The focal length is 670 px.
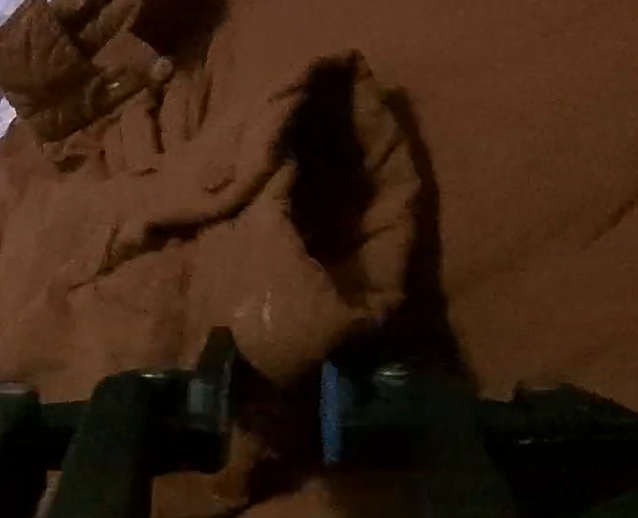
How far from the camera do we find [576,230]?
5.31 inches

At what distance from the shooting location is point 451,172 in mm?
157

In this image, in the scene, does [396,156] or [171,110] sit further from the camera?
[171,110]

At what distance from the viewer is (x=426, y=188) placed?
157 mm

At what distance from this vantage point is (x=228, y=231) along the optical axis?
16.0 centimetres

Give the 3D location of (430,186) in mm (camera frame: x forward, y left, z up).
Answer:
(157, -26, 17)

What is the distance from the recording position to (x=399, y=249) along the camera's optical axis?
5.62 inches

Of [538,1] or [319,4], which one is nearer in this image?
[538,1]

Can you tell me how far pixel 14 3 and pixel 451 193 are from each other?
0.367 meters

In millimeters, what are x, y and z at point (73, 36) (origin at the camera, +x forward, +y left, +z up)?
(290, 115, 103)

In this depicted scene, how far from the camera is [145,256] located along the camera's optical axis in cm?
18.5

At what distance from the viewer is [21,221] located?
323 mm

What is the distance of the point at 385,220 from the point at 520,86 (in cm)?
4.8

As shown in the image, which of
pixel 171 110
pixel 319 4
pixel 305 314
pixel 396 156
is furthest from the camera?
pixel 171 110

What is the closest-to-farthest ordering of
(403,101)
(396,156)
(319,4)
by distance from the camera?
1. (396,156)
2. (403,101)
3. (319,4)

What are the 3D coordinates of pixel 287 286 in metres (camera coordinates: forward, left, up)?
(0.133, 0.006, -0.005)

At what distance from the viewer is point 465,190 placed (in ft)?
0.507

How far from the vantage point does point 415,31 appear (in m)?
0.188

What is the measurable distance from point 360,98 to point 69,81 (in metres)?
0.197

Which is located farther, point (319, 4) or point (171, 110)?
point (171, 110)

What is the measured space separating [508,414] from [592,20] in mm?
105

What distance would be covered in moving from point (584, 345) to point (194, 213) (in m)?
0.099

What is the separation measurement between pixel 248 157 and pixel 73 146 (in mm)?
187
